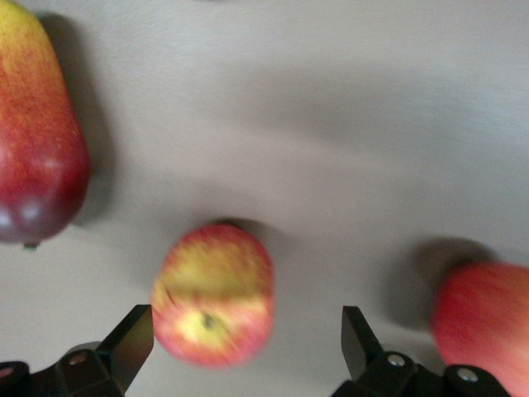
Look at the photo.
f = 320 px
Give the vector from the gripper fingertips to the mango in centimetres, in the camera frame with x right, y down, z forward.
(-9.6, -9.0, -1.7)

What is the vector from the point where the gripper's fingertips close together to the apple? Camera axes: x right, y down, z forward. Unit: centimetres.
(-1.6, -1.1, -0.7)

